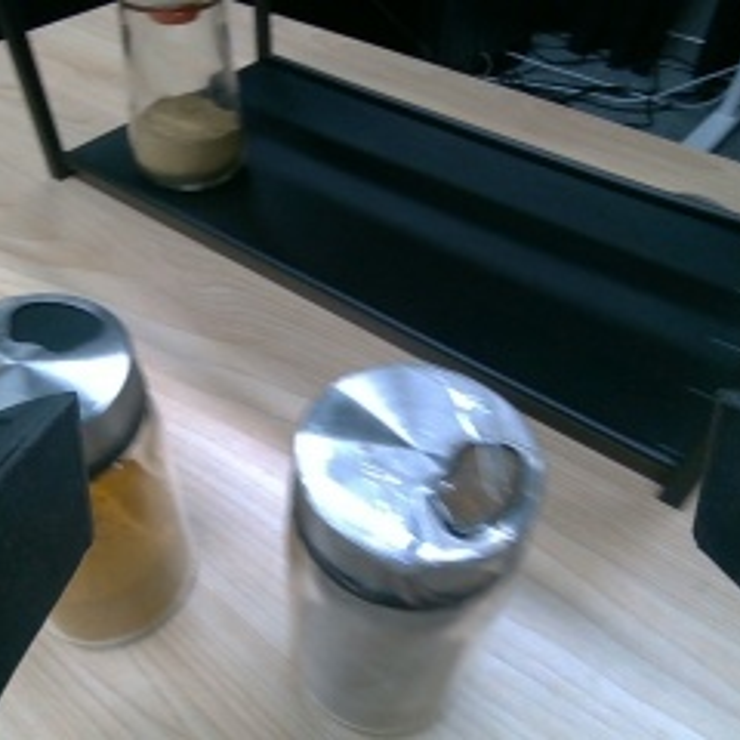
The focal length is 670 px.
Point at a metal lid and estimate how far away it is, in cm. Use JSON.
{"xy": [420, 460], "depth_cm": 14.1}
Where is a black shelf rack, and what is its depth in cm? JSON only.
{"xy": [565, 282], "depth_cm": 33.1}
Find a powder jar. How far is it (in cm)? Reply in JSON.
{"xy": [38, 346], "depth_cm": 15.3}
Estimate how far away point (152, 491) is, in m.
0.174
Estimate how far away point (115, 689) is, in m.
0.200
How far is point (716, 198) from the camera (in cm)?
40.9
